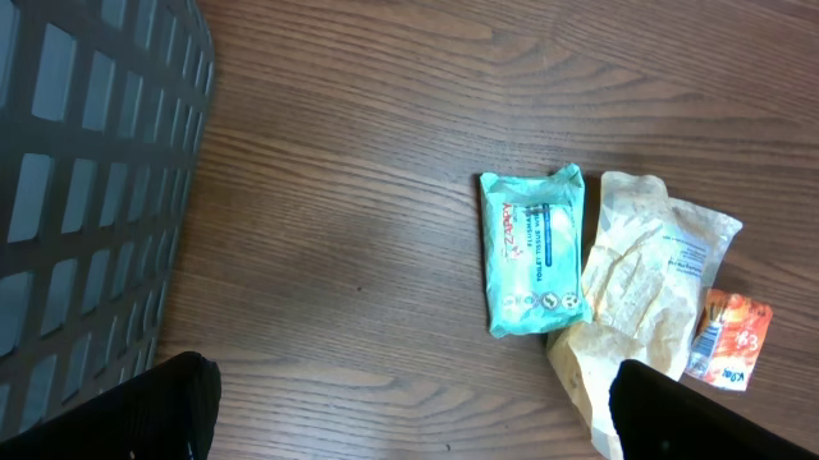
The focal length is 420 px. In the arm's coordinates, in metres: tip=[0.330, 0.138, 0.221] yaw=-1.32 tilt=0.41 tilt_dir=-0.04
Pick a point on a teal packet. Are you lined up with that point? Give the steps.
Teal packet: at (532, 205)
Going straight down, the gripper lands at: (375, 255)
Error right in the image ≈ 0.114 m
Error up in the image ≈ 0.040 m
Image right, in the arm's axes = (cos(yaw), sin(yaw)) = (cos(-1.32), sin(-1.32)) = (0.248, -0.969)
Image up, in the arm's axes = (-sin(yaw), cos(yaw)) = (0.969, 0.248)
Move = error right × image right + error up × image up = 0.114 × (0.248, -0.969) + 0.040 × (0.969, 0.248) = (0.067, -0.101) m
Target = tip + move = (0.330, 0.138) + (0.067, -0.101) = (0.397, 0.037) m
Length of the move = √(0.067² + (-0.101)²) = 0.121 m
Lined up (within 0.02 m)? 0.121 ≥ 0.02, so no
